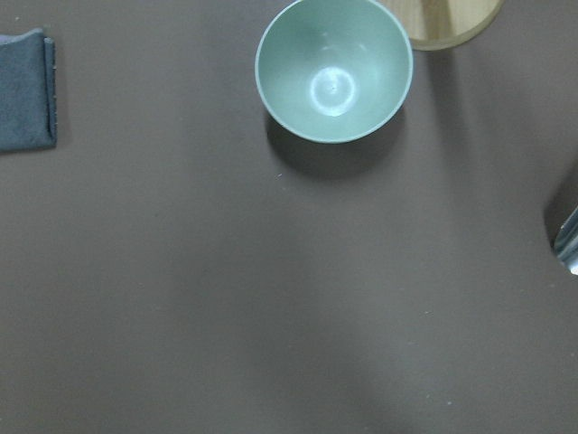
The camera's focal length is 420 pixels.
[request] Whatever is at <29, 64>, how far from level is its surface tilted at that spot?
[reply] 3 deg
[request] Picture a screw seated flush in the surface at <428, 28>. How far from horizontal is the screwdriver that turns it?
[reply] 89 deg
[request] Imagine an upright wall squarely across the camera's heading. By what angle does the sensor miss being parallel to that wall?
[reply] 82 deg
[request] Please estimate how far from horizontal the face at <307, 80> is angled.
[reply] 14 deg
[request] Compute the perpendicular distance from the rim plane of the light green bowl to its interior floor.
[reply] 4.8 cm
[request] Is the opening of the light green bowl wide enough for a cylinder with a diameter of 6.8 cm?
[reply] yes
